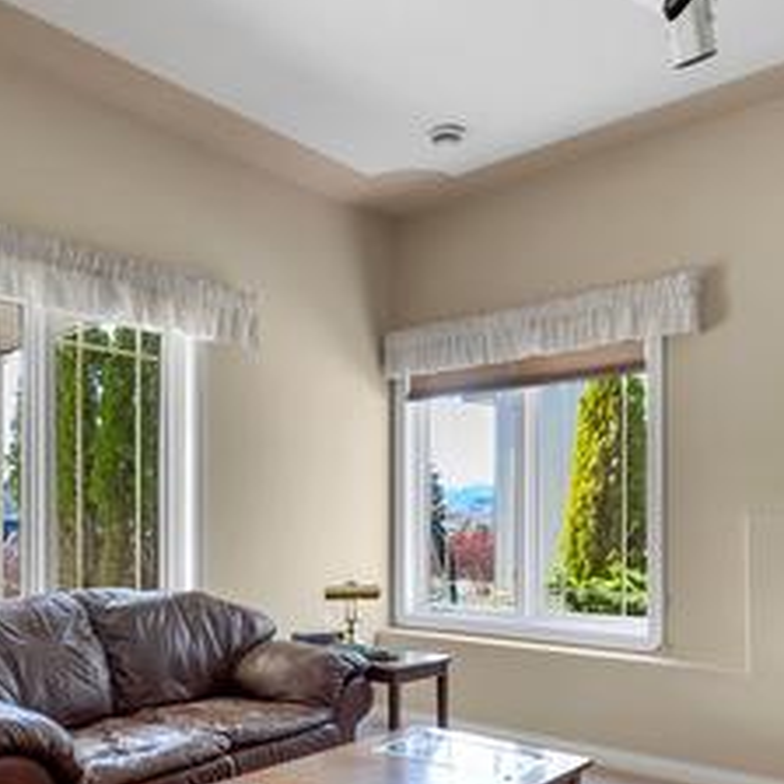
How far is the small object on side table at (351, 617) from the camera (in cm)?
420.1
